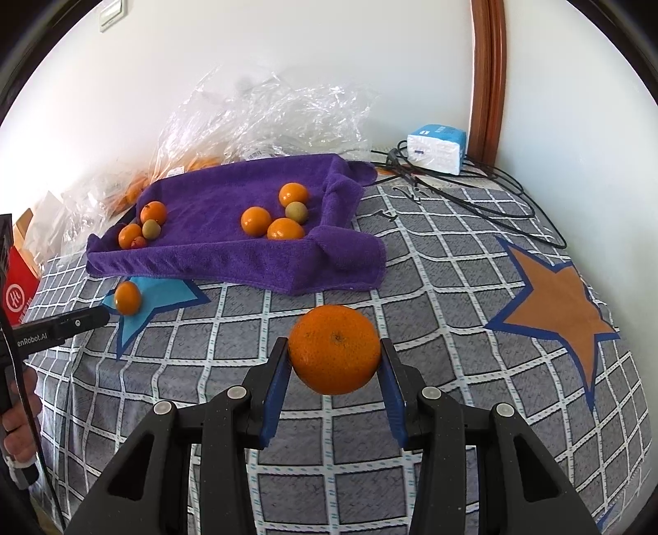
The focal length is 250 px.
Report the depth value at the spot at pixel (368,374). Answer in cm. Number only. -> 10
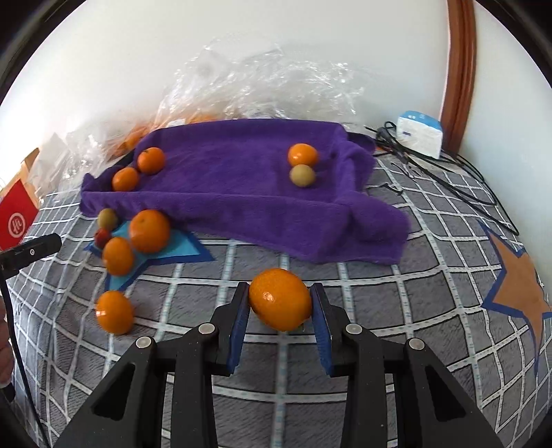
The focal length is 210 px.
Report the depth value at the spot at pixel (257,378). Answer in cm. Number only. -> 10
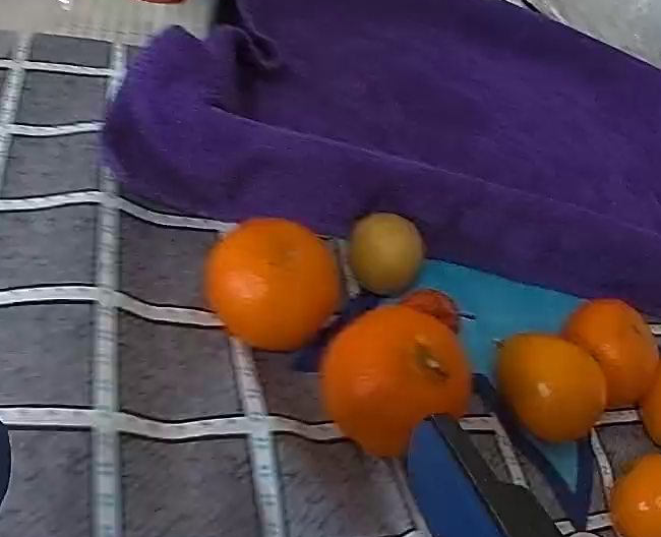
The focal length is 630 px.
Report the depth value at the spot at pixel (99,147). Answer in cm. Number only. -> 21
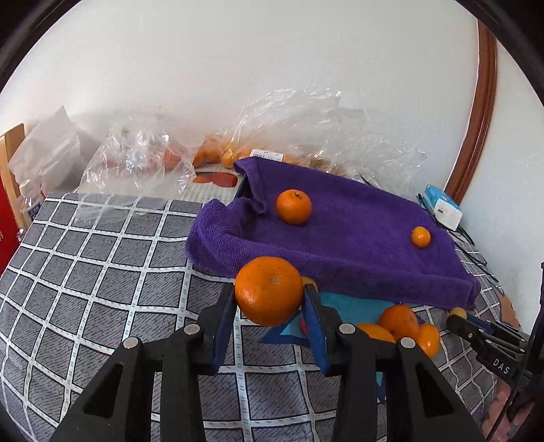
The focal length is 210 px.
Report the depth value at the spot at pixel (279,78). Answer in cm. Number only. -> 33
